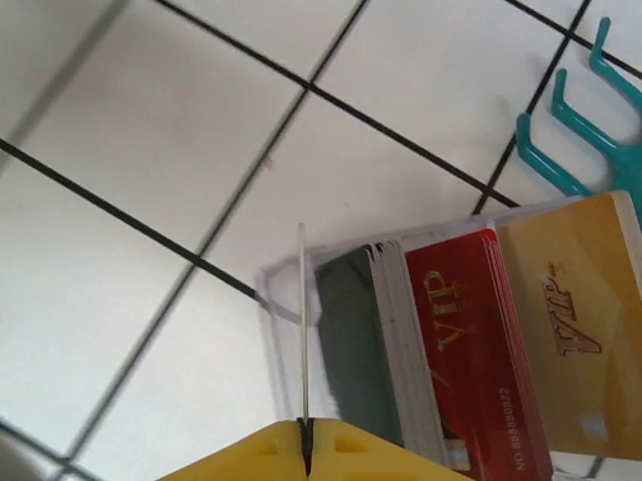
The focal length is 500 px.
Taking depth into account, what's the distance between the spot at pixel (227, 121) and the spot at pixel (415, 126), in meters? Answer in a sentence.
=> The vector from the spot at pixel (227, 121) to the spot at pixel (415, 126) has a length of 0.09 m.
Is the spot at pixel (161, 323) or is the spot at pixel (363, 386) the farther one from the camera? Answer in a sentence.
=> Of the spot at pixel (161, 323) and the spot at pixel (363, 386), the more distant from the viewpoint is the spot at pixel (161, 323).
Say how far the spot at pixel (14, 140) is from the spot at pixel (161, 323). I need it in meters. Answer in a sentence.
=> Taking depth into account, the spot at pixel (14, 140) and the spot at pixel (161, 323) are 0.11 m apart.
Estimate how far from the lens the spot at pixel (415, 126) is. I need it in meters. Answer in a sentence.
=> Seen from the camera, the spot at pixel (415, 126) lies at a depth of 0.25 m.
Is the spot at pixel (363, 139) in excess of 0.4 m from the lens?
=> no
